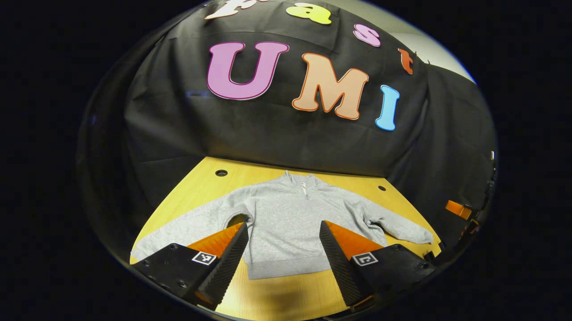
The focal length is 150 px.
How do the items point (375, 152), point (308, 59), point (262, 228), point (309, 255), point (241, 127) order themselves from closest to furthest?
point (309, 255) < point (262, 228) < point (308, 59) < point (241, 127) < point (375, 152)

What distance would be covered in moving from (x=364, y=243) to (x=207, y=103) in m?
0.66

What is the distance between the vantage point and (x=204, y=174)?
524mm

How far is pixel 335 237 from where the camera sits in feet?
0.34

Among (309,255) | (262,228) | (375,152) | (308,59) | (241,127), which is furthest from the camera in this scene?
(375,152)

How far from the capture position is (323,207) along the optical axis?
45.4cm

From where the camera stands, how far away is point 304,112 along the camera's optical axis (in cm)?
53.0

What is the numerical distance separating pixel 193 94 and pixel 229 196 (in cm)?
49.6

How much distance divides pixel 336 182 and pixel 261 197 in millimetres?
365

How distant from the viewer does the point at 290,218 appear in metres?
0.39

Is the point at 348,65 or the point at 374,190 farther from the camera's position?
the point at 374,190

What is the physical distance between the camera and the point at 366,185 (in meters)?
0.65

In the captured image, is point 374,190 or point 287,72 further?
point 374,190

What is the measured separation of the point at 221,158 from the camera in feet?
2.15

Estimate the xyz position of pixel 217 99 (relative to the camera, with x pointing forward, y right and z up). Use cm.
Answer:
(47.5, -27.7, 29.5)

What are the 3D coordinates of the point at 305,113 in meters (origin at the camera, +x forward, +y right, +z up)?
(0.533, 0.077, 0.230)

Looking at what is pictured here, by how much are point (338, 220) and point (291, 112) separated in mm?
478

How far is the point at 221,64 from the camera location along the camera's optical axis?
1.257 feet

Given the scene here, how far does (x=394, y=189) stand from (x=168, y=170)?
1.23 meters

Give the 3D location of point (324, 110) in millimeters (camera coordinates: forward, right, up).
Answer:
(526, 154, 246)

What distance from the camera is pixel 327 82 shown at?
45.4 cm

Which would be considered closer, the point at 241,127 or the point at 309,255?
the point at 309,255

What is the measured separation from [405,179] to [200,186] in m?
1.17
